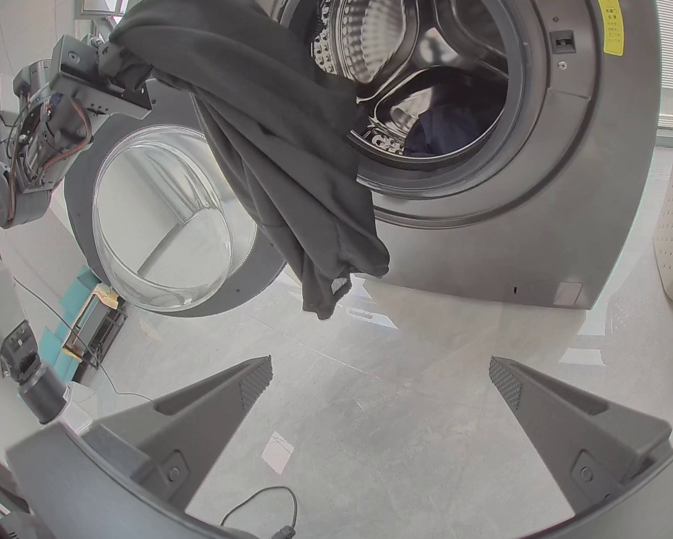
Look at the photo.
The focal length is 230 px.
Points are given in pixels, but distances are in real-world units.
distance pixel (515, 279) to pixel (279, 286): 0.761 m
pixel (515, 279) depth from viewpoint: 0.340 m
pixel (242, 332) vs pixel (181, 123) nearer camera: pixel (181, 123)
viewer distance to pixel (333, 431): 0.464 m
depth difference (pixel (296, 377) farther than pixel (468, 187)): 0.341 m
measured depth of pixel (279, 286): 0.888 m
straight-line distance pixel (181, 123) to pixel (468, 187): 0.422 m
